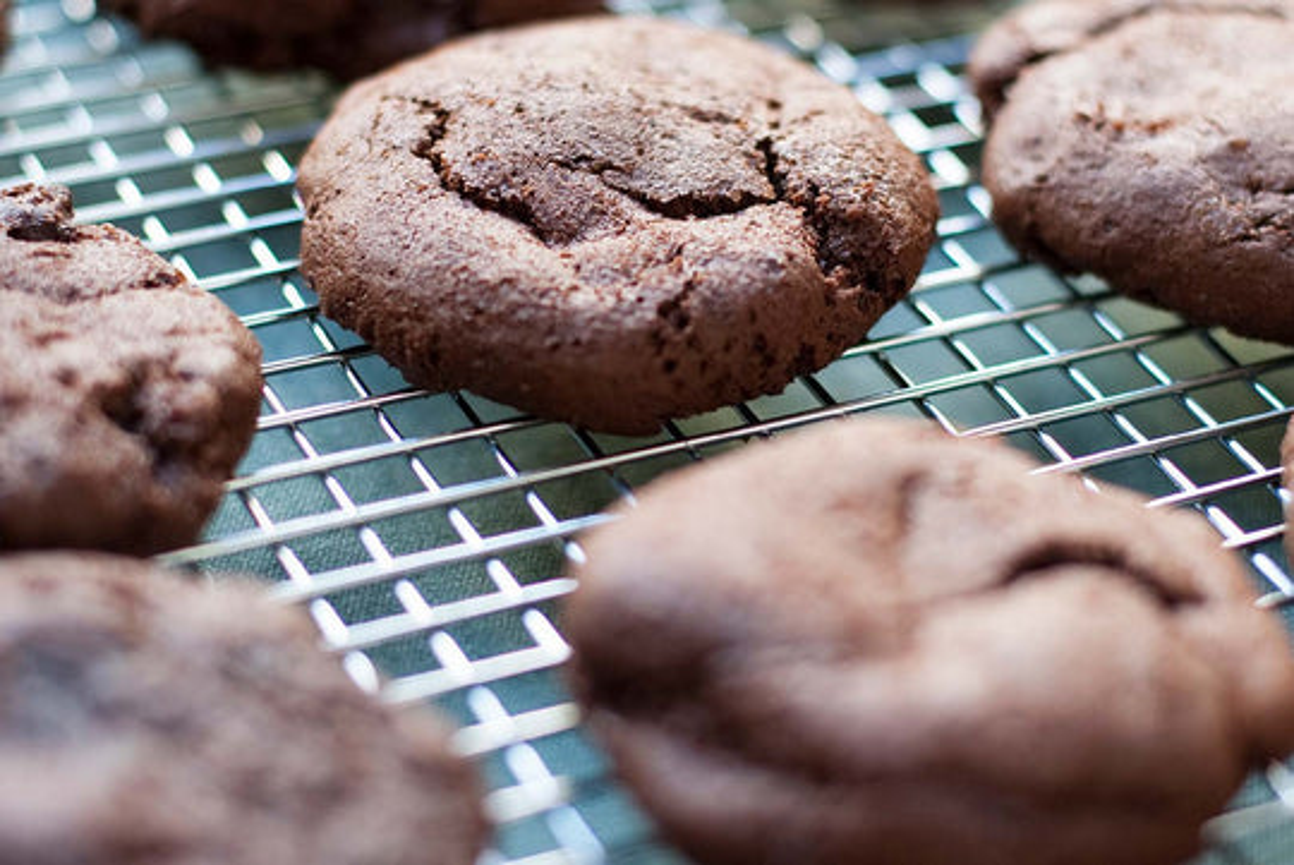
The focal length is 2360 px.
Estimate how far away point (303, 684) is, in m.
0.23
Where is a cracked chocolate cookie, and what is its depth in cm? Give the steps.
Location: (612, 219)
Edges: (310, 214), (933, 224)
Apparent size = √((933 - 310)² + (224 - 214)²) = 623 px
True size ≈ 7.4 cm
Distance from the camera = focal length · true size / apparent size = 2360 · 7.4 / 623 = 28.0 cm
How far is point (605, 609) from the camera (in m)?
0.23
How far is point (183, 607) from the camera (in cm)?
22.8
